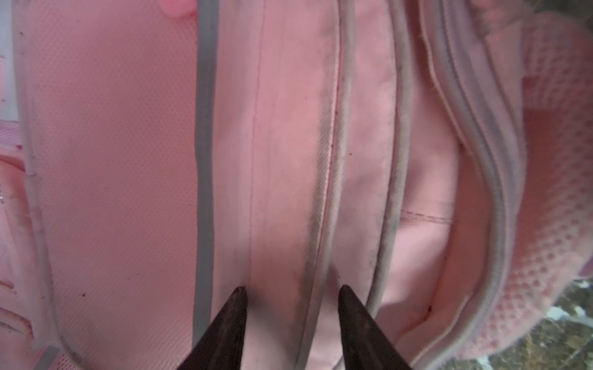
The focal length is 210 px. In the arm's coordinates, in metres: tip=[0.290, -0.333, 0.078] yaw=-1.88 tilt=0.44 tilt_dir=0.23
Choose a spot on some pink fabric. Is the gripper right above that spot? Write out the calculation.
Pink fabric: at (112, 160)
Spot straight below the gripper: (291, 290)
Gap right in the image ≈ -0.086 m
Gap up in the image ≈ 0.058 m
Image right, in the arm's axes = (cos(yaw), sin(yaw)) = (cos(-1.88), sin(-1.88)) = (-0.304, -0.953)
Image up, in the arm's axes = (-sin(yaw), cos(yaw)) = (0.953, -0.304)
Move = gap right * image right + gap up * image up = -0.086 * (-0.304, -0.953) + 0.058 * (0.953, -0.304) = (0.081, 0.064) m
Target = tip + move = (0.290, -0.333) + (0.081, 0.064) = (0.371, -0.269) m
Distance to move = sqrt(0.081^2 + 0.064^2) = 0.103 m
Lined up (within 0.02 m)? 0.103 >= 0.02, so no
